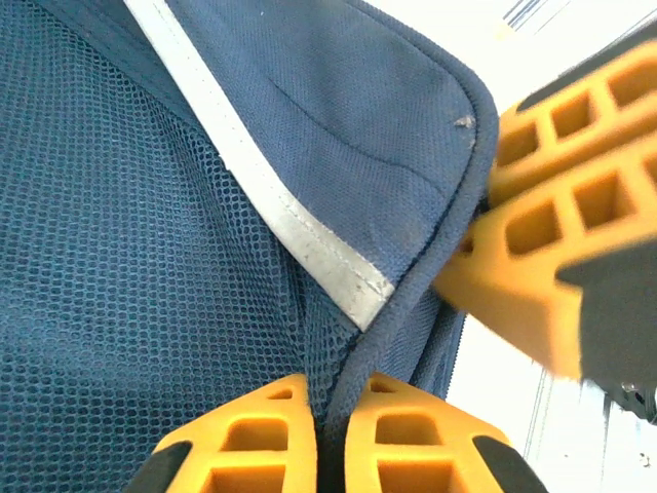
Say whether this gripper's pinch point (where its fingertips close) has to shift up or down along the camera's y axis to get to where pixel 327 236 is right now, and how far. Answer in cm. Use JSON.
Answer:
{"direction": "up", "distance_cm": 3.7}

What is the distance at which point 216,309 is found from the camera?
0.414ft

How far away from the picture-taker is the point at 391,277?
0.231ft

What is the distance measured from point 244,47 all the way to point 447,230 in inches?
3.22

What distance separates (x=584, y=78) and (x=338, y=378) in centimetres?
6.6

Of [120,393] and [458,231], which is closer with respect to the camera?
[458,231]

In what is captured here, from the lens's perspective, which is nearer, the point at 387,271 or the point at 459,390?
the point at 387,271

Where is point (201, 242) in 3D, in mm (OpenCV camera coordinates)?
(-41, -1, 134)

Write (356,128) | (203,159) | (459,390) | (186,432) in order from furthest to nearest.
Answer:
1. (459,390)
2. (203,159)
3. (356,128)
4. (186,432)

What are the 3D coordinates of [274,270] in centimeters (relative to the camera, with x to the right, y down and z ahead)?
(-1.5, 0.7, 12.1)

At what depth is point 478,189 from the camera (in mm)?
70

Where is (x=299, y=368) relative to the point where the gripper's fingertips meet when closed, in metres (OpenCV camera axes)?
(-0.010, 0.002, 0.027)

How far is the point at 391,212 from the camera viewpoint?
7.6cm

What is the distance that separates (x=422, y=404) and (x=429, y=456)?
1.5cm

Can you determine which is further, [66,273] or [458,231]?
[66,273]

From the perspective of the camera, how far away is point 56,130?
0.452ft

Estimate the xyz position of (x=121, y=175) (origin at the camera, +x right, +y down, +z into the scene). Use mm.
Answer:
(-70, -25, 138)

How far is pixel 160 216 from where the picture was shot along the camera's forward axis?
136 millimetres

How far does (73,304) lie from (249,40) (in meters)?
0.092

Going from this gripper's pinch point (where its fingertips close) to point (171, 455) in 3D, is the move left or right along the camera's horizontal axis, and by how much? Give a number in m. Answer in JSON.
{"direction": "left", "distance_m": 0.025}

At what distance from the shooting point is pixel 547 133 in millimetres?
69

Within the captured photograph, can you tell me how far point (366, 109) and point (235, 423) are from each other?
0.232ft

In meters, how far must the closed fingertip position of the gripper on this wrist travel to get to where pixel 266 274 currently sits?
0.044

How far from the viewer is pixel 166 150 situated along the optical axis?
0.143 m

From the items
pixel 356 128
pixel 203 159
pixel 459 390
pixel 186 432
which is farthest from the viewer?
pixel 459 390

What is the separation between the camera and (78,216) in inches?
5.07

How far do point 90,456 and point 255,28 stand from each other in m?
0.126
